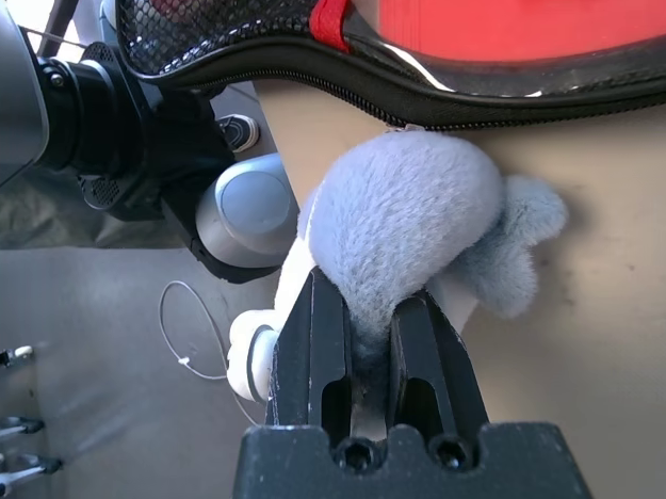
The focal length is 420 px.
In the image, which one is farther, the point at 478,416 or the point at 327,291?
the point at 327,291

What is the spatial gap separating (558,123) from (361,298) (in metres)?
0.074

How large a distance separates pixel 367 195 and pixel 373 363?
4.1 centimetres

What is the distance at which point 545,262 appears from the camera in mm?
117

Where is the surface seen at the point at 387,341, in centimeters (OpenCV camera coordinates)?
(1.3, 2.2, 10.0)

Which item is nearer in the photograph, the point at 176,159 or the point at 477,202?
the point at 477,202

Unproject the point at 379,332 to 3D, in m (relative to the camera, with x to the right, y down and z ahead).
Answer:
(0.011, 0.020, 0.100)

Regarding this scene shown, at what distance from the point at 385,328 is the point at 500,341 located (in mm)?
46

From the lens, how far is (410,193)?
0.103m

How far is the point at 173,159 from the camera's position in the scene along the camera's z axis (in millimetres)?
328

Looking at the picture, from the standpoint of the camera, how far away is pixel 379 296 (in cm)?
10.0

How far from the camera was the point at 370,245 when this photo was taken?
0.102 m

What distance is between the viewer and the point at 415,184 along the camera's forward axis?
10.3cm

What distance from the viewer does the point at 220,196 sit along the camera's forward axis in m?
0.322

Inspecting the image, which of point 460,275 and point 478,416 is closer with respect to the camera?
point 478,416

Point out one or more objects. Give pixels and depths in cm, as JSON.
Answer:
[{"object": "fuzzy pouch", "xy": [406, 218], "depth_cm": 10.2}]

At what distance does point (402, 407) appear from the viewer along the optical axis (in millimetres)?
84

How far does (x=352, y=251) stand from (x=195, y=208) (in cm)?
27.7
